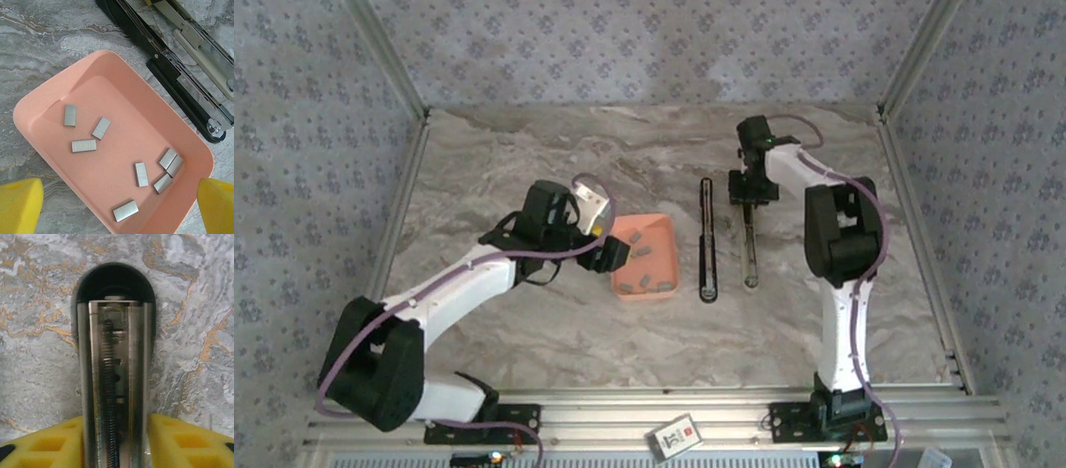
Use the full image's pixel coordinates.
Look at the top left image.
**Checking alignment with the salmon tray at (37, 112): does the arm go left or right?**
left

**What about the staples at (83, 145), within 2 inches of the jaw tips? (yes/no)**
no

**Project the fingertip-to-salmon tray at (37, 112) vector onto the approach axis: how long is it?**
4.7 inches

